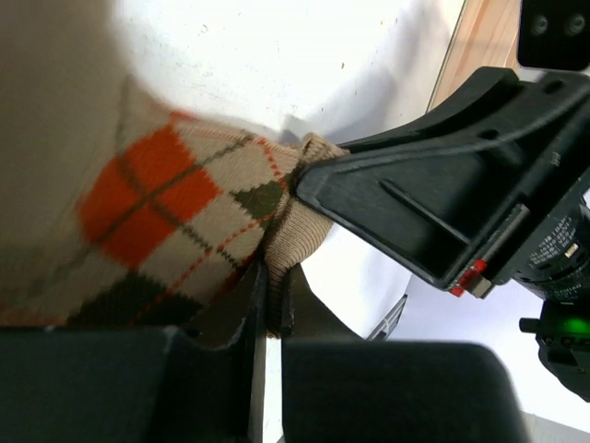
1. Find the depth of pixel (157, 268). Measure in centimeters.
Somewhere near 10.8 cm.
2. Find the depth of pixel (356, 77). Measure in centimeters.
Somewhere near 18.2 cm.
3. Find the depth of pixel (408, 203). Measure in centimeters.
Somewhere near 15.0 cm.
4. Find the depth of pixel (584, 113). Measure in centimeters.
Somewhere near 13.8 cm.
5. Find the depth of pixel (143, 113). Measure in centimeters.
Somewhere near 8.6 cm.
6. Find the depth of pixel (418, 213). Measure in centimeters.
Somewhere near 15.5 cm.
